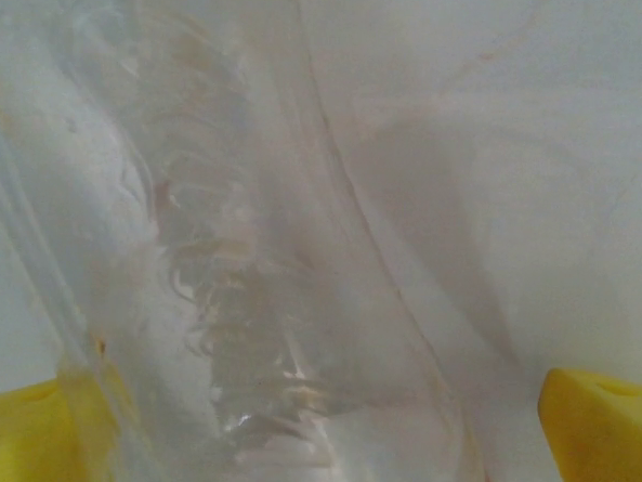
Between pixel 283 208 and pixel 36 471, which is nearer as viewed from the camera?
pixel 36 471

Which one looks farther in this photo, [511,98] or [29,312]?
[29,312]

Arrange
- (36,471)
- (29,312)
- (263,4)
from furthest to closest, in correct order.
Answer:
1. (29,312)
2. (263,4)
3. (36,471)

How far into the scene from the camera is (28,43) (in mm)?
105

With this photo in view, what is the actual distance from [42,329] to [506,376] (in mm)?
121

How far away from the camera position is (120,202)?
0.343 feet

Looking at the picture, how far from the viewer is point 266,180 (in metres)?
0.099

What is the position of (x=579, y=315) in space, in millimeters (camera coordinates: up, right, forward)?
(-16, 55, 90)

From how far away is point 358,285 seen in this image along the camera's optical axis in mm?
99

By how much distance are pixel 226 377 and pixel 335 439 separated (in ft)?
0.097

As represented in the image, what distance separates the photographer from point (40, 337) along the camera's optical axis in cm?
11.8

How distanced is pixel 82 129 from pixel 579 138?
11.3cm

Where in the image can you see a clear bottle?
[243, 247]

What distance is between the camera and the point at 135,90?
101 mm

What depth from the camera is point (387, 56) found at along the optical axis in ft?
0.292

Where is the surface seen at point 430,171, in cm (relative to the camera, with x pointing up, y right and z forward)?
(1.5, 2.3, 9.1)

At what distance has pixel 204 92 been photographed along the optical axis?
98mm
